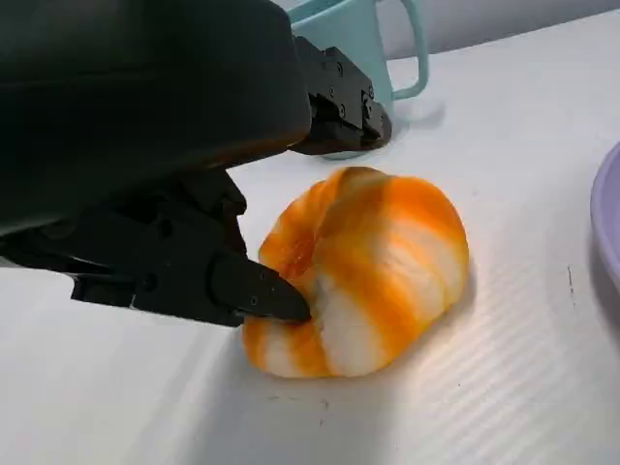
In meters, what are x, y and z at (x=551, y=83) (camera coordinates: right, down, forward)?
(0.170, -0.108, 0.271)

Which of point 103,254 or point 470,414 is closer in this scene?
point 103,254

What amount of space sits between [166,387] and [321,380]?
0.255 feet

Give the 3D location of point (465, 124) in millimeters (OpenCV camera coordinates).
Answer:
(107, -78, 270)

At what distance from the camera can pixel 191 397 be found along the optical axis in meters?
0.17

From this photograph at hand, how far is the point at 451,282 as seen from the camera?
0.14 meters

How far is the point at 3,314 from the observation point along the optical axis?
298mm

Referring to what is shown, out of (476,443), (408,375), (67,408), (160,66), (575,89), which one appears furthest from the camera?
(575,89)

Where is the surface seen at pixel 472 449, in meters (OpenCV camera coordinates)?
(0.048, 0.066, 0.115)

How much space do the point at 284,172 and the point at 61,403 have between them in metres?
0.21

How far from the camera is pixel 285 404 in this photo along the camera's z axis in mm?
149

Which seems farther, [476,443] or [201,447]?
[201,447]

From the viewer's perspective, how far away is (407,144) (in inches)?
10.86

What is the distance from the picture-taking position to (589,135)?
0.699 ft

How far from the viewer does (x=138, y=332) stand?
218mm

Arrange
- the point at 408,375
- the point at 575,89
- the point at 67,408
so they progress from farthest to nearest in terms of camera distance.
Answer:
the point at 575,89
the point at 67,408
the point at 408,375

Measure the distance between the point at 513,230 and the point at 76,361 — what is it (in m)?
0.25

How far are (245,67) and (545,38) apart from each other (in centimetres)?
36.5

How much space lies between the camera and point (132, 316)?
232 mm

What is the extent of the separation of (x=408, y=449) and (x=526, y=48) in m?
0.35

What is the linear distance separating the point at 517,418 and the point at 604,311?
0.05 meters

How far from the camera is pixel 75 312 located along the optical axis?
0.857 feet
